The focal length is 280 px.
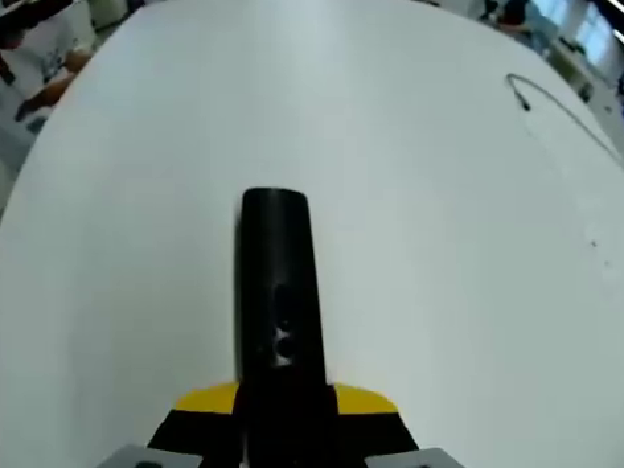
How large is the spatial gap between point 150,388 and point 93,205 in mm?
131

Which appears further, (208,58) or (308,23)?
(308,23)

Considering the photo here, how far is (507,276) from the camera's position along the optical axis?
0.16m

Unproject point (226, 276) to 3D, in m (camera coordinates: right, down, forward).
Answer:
(-0.044, 0.022, 0.141)

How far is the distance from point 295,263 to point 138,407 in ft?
0.37

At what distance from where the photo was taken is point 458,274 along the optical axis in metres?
0.15

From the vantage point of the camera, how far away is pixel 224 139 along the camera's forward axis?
0.610 ft

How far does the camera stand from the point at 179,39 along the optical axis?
27.6 cm

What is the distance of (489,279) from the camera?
155mm

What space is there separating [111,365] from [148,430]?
0.04 m

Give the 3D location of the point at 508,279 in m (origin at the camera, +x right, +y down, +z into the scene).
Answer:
(0.136, 0.028, 0.157)

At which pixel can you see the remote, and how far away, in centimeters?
(282,312), 11.5 centimeters

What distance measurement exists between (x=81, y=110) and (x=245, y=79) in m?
0.19

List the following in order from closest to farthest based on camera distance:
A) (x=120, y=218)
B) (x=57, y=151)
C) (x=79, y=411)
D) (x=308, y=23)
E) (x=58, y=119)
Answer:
(x=79, y=411) < (x=120, y=218) < (x=57, y=151) < (x=58, y=119) < (x=308, y=23)

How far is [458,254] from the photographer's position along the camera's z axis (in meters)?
0.16

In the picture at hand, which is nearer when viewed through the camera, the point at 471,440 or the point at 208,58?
the point at 471,440

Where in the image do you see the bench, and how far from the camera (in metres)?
(427,175), 0.188 metres

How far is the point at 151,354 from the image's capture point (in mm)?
117

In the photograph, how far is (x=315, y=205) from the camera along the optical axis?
166 millimetres
